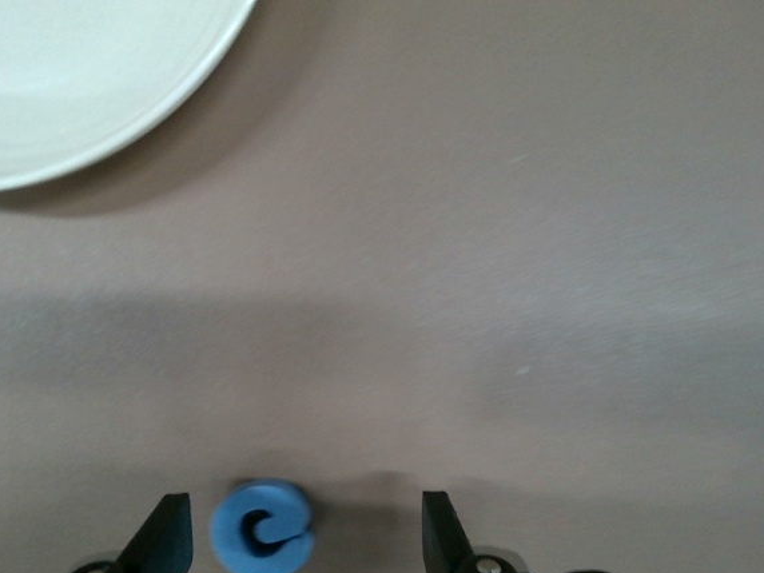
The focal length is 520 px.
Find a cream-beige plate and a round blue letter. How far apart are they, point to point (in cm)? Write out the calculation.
Cream-beige plate: pixel (42, 92), depth ≈ 17.6 cm
Round blue letter: pixel (262, 530), depth ≈ 16.7 cm
Offset in the image plane ≈ 16.6 cm
Depth offset = 17.6 - 16.7 = 0.9 cm
Distance = √(offset in the image plane² + depth offset²) = √(16.6² + 0.9²) = 16.6 cm
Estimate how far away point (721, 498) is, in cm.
16.7
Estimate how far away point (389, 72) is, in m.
0.173
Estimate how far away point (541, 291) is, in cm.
17.0
